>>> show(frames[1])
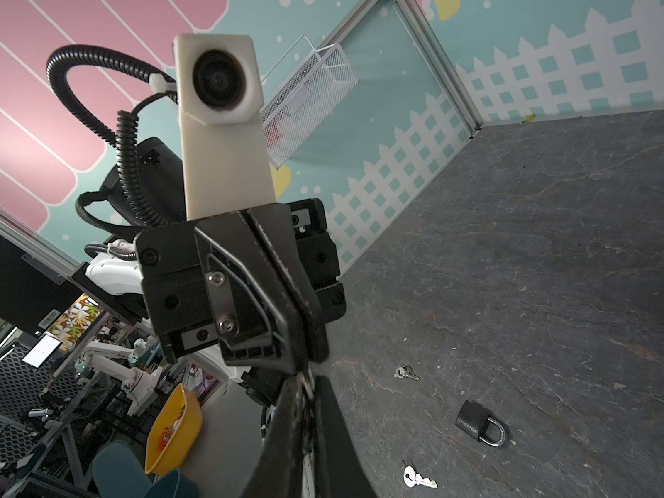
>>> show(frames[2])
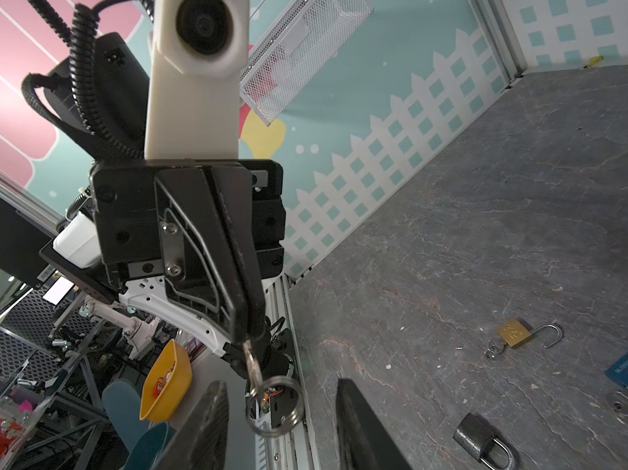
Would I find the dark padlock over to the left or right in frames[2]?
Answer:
Right
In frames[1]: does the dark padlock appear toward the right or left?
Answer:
Right
